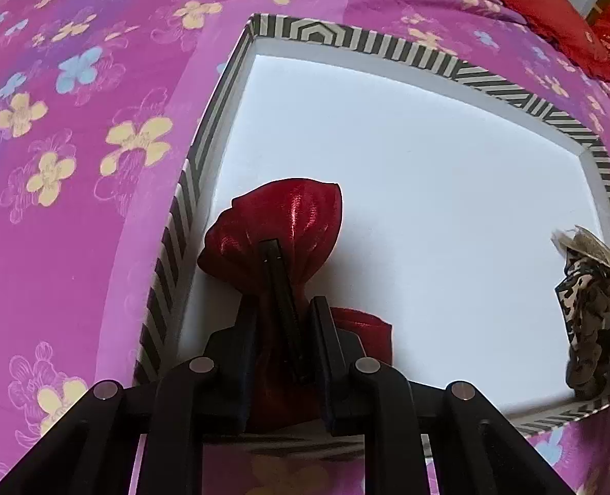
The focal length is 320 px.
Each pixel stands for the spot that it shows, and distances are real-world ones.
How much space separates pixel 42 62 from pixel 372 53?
28.4 cm

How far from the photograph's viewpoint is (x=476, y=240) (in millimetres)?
165

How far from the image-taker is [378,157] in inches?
6.81

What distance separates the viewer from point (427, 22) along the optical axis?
0.853 ft

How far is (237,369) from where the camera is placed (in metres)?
0.078

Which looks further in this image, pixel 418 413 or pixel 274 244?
pixel 274 244

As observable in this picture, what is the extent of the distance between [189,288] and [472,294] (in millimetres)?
143

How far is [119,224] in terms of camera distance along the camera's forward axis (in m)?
0.139

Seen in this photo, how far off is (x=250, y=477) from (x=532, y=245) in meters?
0.209

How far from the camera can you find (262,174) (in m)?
0.158

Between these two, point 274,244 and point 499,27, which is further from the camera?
point 499,27

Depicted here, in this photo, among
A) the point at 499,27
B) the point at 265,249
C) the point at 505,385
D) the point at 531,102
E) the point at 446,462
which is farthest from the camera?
the point at 499,27

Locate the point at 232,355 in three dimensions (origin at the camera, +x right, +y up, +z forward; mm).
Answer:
(-20, -31, 84)

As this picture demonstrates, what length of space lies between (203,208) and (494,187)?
0.590ft

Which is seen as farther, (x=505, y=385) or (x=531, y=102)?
(x=531, y=102)

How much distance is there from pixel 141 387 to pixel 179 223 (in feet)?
0.209

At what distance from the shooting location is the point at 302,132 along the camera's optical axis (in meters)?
0.171

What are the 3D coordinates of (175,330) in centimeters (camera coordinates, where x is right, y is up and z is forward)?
(-5.3, -3.5, 12.2)

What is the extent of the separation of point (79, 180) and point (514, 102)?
0.311 metres

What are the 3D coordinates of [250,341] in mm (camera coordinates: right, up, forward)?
(-16, -28, 90)

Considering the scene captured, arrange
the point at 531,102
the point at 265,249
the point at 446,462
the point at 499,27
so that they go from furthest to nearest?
the point at 499,27, the point at 531,102, the point at 265,249, the point at 446,462

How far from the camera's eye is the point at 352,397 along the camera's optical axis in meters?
0.072

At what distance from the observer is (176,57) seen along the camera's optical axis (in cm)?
18.4
